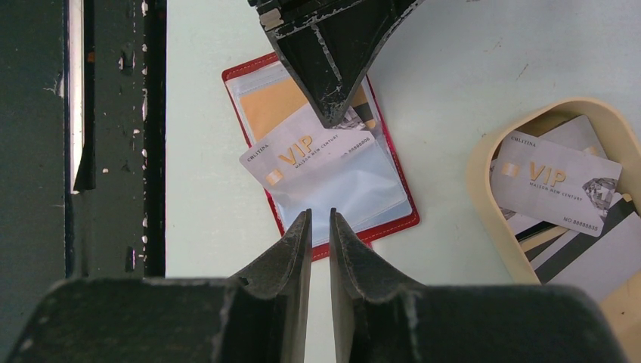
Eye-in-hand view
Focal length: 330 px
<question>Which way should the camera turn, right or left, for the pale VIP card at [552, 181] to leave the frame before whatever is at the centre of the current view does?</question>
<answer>Left.</answer>
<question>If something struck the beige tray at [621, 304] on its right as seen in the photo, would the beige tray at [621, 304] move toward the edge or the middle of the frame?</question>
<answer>The middle.</answer>
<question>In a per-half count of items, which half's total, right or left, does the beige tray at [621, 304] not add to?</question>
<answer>Left.</answer>
